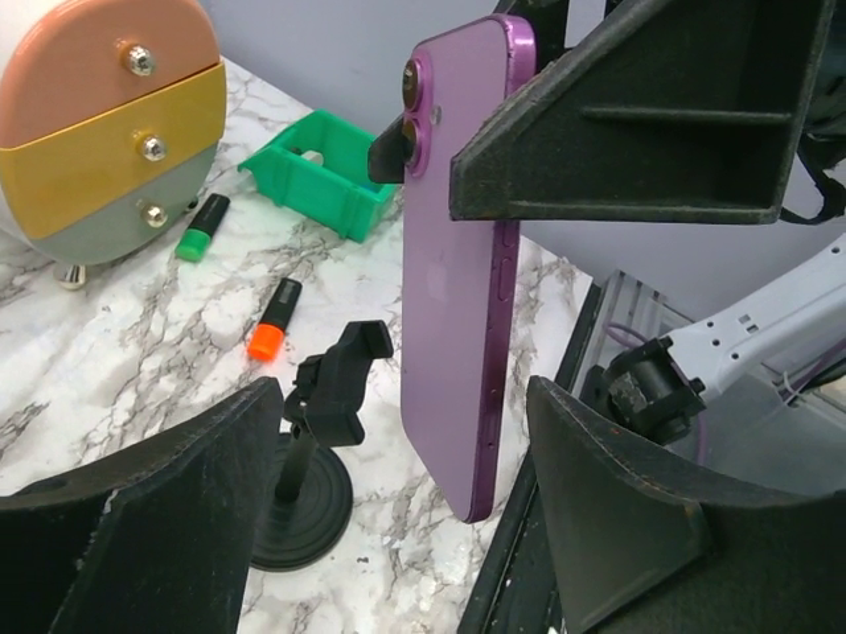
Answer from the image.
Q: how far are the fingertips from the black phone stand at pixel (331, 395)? Around 10.5 cm.
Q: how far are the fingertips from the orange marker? Around 39.7 cm.
